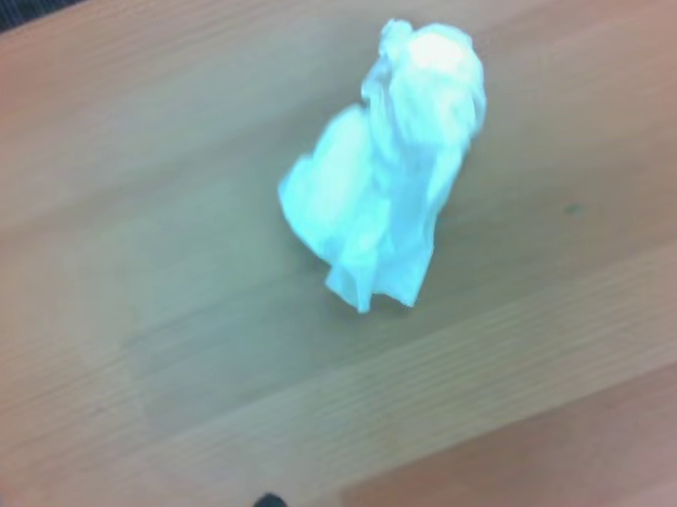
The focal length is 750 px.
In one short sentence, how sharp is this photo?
The photo is soft and somewhat blurry.
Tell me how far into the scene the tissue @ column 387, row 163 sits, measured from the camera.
The distance from the camera to the tissue @ column 387, row 163 is 25.3 cm.
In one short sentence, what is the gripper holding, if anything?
The gripper doesn't appear to be holding anything.
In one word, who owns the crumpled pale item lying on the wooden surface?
Unknown
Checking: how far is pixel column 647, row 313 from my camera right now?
From the lens, pixel column 647, row 313 is about 28.0 cm away.
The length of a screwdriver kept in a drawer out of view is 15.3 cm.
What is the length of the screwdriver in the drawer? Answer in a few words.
15.3 cm
